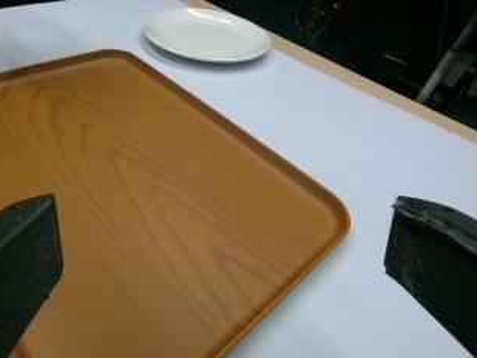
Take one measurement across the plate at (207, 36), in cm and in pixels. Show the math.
Actual size ≈ 19.8 cm
Edge pixels: (144, 26), (269, 44)
Size in pixels = √((269 − 144)² + (44 − 26)²) = 126 px
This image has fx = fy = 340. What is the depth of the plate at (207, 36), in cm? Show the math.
Depth = focal length × actual size ÷ size in pixels = 340 × 19.8 ÷ 126 = 53.4 cm
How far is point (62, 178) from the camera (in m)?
0.292
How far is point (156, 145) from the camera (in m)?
0.337
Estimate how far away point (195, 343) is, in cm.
20.8
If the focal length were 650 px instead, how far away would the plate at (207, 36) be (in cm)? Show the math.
Depth = focal length × actual size ÷ size in pixels = 650 × 19.8 ÷ 126 = 102.1 cm
